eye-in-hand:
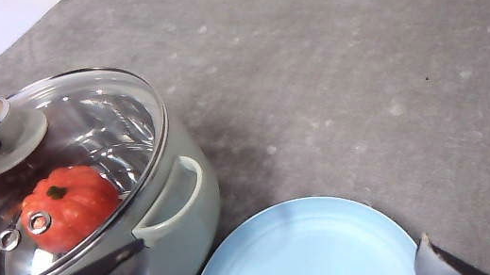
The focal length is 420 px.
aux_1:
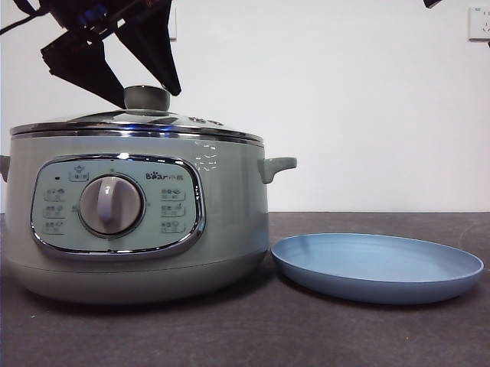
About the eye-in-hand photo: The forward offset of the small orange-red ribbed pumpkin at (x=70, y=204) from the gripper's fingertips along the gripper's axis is 208 mm.
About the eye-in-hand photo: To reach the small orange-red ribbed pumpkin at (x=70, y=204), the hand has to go left.
